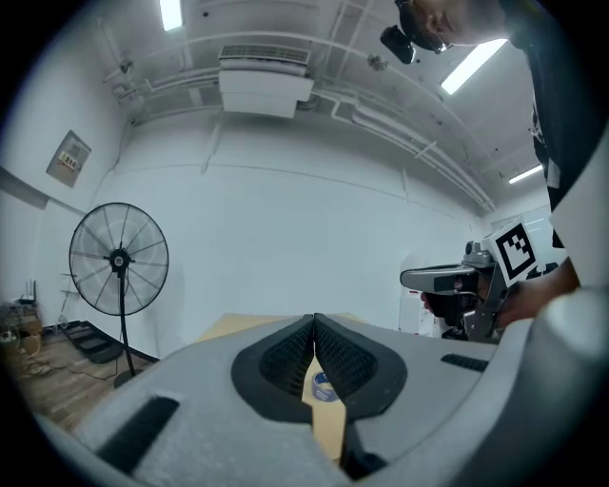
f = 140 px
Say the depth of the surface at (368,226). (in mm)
Its depth is about 1523 millimetres.

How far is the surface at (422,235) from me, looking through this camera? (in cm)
Looks like 173.6 centimetres.

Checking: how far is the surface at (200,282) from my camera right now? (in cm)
Maybe 104.0 centimetres.

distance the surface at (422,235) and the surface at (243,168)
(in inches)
Close to 95.4 inches.

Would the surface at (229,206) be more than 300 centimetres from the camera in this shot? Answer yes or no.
No.

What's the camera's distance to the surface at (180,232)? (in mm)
1067 millimetres.

